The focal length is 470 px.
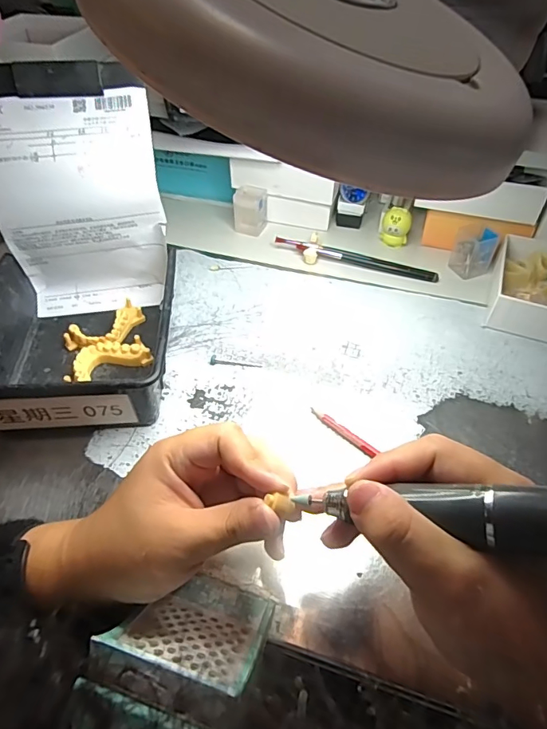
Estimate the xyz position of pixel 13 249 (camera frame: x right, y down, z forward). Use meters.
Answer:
(-0.245, -0.108, 0.440)

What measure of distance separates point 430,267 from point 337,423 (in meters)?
0.275

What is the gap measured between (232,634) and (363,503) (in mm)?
137

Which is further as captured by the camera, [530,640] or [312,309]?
[312,309]

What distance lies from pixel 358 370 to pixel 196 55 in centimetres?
31.5

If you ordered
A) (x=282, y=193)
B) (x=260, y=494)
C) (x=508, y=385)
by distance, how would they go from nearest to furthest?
(x=260, y=494) → (x=508, y=385) → (x=282, y=193)

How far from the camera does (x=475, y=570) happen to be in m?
0.184

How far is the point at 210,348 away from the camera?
0.456m

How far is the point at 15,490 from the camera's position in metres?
0.352

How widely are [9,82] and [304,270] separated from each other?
1.078 ft

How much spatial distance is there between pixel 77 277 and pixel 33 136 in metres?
0.132

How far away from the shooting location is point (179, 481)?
257mm

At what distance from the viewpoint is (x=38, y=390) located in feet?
1.102

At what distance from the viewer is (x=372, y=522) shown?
0.631 ft

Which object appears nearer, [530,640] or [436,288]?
[530,640]

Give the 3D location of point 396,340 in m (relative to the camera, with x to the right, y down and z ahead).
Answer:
(0.122, -0.024, 0.462)

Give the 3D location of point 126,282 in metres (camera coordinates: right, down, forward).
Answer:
(-0.154, -0.085, 0.489)

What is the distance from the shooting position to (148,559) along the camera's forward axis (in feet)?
0.771

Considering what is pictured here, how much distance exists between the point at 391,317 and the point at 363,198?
18.8 centimetres

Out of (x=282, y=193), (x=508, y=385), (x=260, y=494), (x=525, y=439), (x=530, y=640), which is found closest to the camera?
(x=530, y=640)

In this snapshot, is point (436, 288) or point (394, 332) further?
point (436, 288)

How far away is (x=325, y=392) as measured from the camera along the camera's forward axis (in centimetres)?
41.8

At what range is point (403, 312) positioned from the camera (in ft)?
1.612
